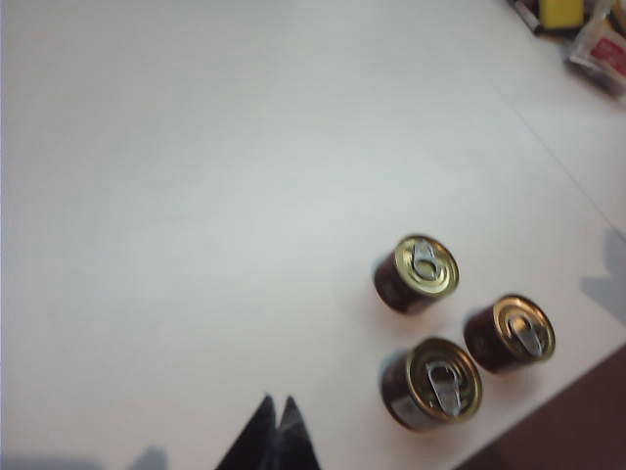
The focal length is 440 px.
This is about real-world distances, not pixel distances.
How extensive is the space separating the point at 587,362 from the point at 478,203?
0.17 meters

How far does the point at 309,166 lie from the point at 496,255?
19.2 cm

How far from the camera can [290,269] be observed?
0.33 meters

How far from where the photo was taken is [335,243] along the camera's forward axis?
35.6cm

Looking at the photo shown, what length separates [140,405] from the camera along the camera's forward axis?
0.806 ft

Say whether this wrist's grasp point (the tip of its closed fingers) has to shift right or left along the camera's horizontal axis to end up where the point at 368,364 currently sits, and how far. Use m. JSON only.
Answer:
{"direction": "right", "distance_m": 0.042}

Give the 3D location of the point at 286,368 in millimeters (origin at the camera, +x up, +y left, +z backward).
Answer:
(-85, 23, -286)

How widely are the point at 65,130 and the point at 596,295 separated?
48.6 centimetres

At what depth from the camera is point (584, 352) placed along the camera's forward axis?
0.39 metres

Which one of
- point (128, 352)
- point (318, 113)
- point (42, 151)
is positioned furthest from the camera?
point (318, 113)

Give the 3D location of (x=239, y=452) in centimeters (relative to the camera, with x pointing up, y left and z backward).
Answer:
(-3.9, 1.5, -8.0)

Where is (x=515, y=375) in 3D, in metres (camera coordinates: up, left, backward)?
(-0.109, -0.152, -0.348)

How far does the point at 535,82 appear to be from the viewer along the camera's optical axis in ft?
2.11

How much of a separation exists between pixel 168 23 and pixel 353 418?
395 millimetres

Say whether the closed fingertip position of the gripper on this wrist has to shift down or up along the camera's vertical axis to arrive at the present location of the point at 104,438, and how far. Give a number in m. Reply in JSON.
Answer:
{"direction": "down", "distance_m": 0.067}

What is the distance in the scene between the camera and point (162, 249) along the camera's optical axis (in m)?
0.30

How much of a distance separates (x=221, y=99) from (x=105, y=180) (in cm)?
13.6

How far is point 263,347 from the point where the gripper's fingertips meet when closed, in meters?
0.20

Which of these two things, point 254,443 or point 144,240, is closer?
point 254,443

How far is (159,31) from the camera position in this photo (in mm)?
422

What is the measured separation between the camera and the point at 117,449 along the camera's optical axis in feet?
0.76

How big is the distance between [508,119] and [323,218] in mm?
330

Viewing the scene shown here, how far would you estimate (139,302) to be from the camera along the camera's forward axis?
27.6 cm

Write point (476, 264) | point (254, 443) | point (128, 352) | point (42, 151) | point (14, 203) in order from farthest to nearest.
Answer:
point (476, 264)
point (42, 151)
point (14, 203)
point (128, 352)
point (254, 443)

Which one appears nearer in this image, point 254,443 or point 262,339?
point 254,443

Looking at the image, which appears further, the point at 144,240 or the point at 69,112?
the point at 69,112

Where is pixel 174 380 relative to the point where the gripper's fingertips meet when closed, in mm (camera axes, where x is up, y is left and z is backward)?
(-46, 76, -164)
